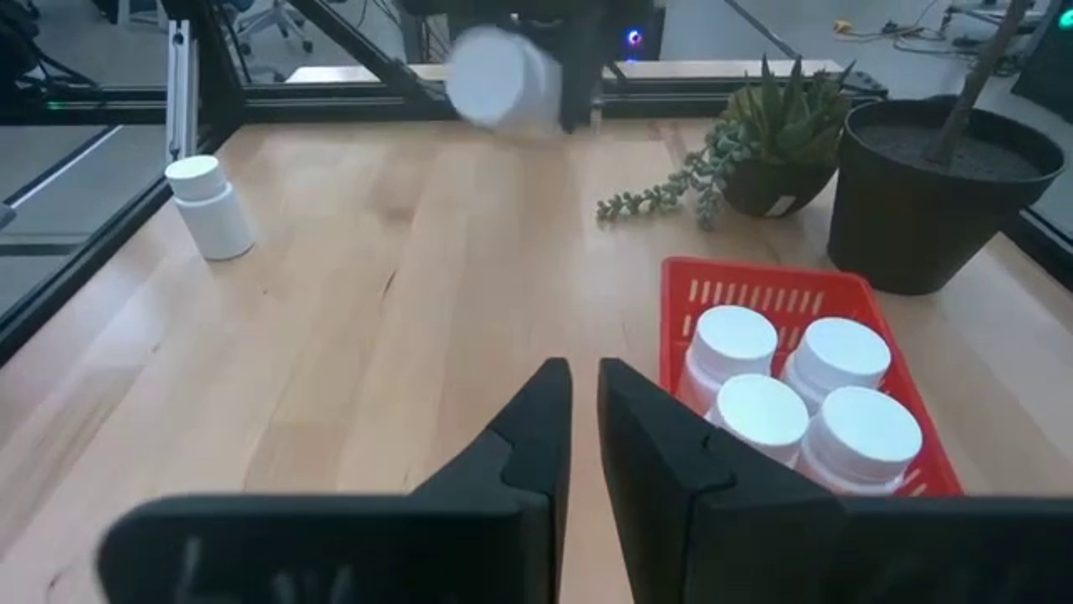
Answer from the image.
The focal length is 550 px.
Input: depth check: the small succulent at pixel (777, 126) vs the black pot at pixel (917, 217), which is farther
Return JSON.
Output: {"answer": "small succulent"}
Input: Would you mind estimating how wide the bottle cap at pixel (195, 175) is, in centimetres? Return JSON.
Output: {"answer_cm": 3.4}
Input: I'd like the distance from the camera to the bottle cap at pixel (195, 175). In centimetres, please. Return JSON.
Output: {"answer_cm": 37.8}
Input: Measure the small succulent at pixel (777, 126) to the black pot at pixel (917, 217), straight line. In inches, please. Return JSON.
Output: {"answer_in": 4.5}
